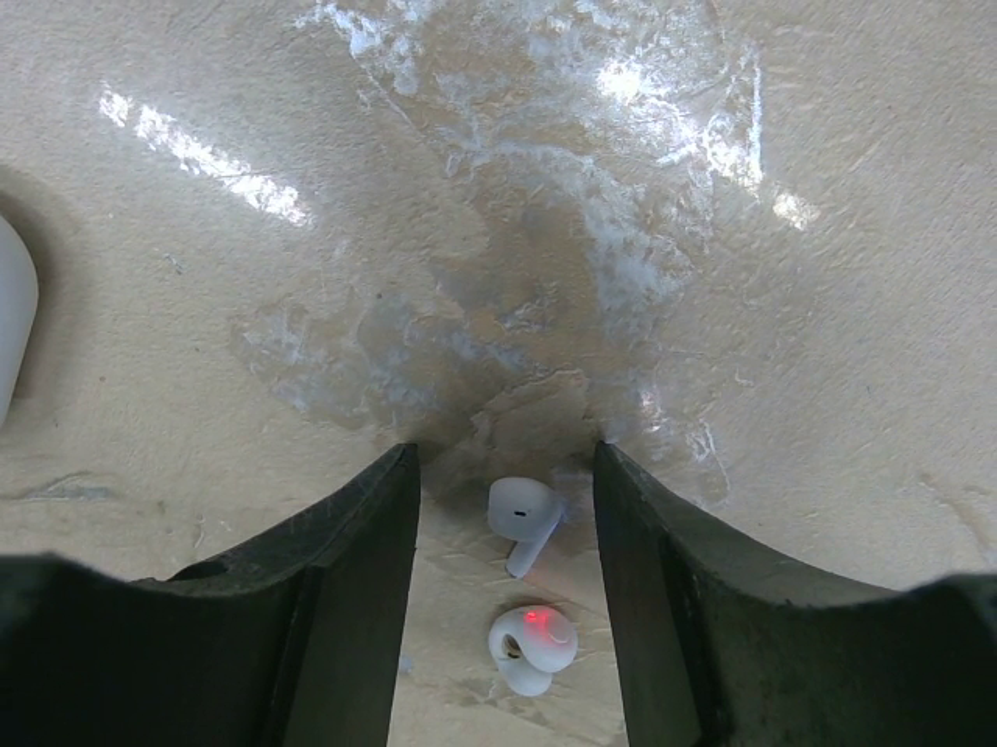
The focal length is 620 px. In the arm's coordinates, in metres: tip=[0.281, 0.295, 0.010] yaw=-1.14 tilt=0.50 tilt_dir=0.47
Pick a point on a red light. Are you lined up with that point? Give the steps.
Red light: at (533, 617)
Going straight down, the gripper lands at: (505, 453)
Gap right in the picture ≈ 0.008 m
Gap up in the picture ≈ -0.048 m
Picture right, in the arm's axes = (cos(yaw), sin(yaw)) = (cos(-1.14), sin(-1.14)) = (0.418, -0.909)
Picture up, in the arm's axes = (-sin(yaw), cos(yaw)) = (0.909, 0.418)
Move = gap right × picture right + gap up × picture up = 0.008 × (0.418, -0.909) + (-0.048) × (0.909, 0.418) = (-0.040, -0.027) m
New position = tip + move = (0.281, 0.295) + (-0.040, -0.027) = (0.241, 0.268) m
Length of the move = √((-0.040)² + (-0.027)²) = 0.048 m
Lined up (within 0.02 m)? 0.048 ≥ 0.02, so no
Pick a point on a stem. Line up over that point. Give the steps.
Stem: at (527, 554)
Going straight down, the gripper lands at: (505, 453)
Gap right in the picture ≈ 0.006 m
Gap up in the picture ≈ -0.028 m
Picture right, in the arm's axes = (cos(yaw), sin(yaw)) = (cos(-1.14), sin(-1.14)) = (0.418, -0.909)
Picture up, in the arm's axes = (-sin(yaw), cos(yaw)) = (0.909, 0.418)
Move = gap right × picture right + gap up × picture up = 0.006 × (0.418, -0.909) + (-0.028) × (0.909, 0.418) = (-0.023, -0.017) m
New position = tip + move = (0.281, 0.295) + (-0.023, -0.017) = (0.258, 0.278) m
Length of the move = √((-0.023)² + (-0.017)²) = 0.029 m
Already lined up (within 0.02 m)? 0.029 ≥ 0.02, so no
